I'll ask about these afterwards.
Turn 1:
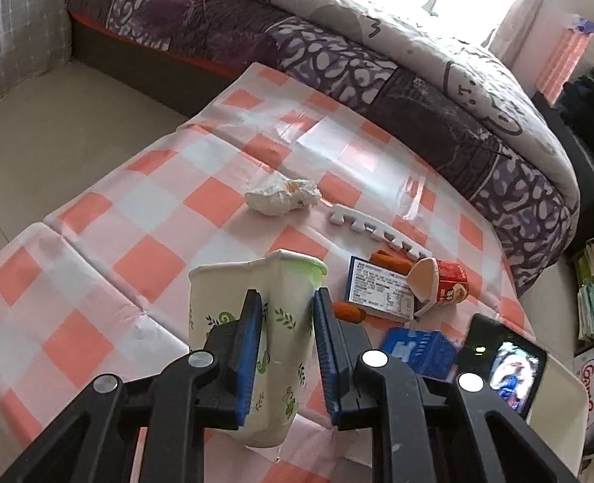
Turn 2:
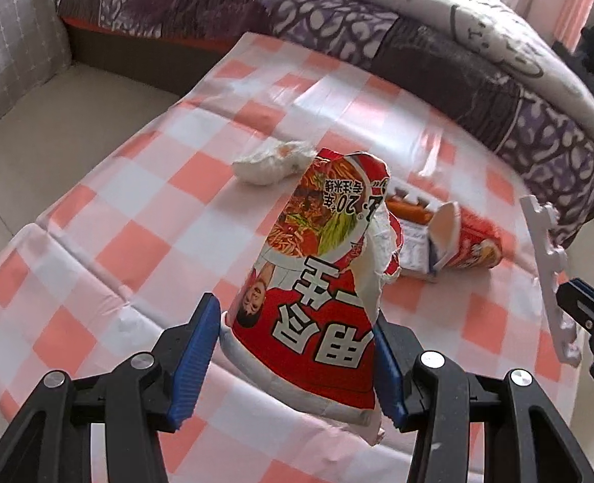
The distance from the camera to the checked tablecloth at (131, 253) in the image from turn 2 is 26.7cm.
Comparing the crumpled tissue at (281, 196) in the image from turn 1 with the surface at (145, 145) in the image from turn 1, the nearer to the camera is the crumpled tissue at (281, 196) in the image from turn 1.
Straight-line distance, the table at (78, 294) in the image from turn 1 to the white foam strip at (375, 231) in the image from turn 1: 34.6cm.
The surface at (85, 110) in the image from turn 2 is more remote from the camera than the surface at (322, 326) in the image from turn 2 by 66.7cm.
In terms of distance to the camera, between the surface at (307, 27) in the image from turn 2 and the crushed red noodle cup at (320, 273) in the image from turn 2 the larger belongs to the surface at (307, 27) in the image from turn 2.
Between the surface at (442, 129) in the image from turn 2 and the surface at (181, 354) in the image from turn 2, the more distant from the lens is the surface at (442, 129) in the image from turn 2.
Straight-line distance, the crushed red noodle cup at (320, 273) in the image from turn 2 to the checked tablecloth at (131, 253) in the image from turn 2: 23.5cm.
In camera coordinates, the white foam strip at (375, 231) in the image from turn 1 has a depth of 39.0cm.
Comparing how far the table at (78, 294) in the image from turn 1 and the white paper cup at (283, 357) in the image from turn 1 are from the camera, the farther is the table.
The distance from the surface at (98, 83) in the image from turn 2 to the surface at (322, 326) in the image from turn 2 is 115.5cm.
